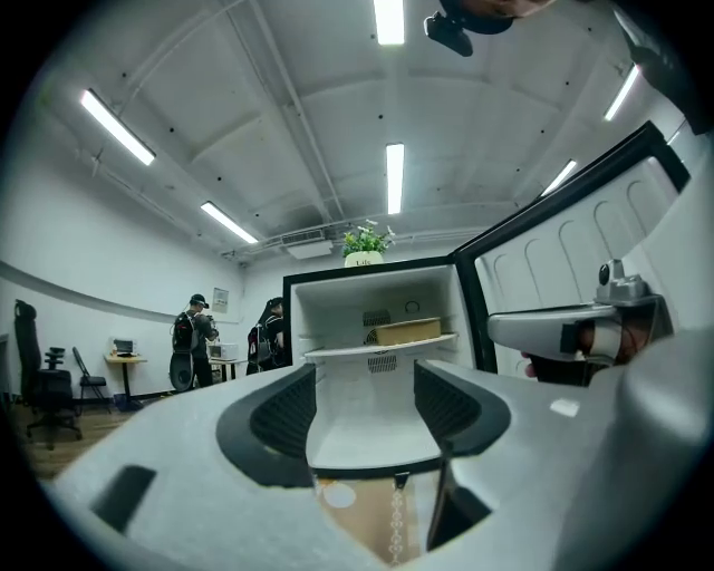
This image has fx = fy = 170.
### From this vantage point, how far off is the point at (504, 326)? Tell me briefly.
Maybe 0.11 m.

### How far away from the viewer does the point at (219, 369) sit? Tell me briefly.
Maybe 2.62 m.

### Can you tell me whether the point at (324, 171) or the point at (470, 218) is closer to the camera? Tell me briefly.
The point at (324, 171).

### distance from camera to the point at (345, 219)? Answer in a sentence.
The camera is 3.47 m from the point at (345, 219).

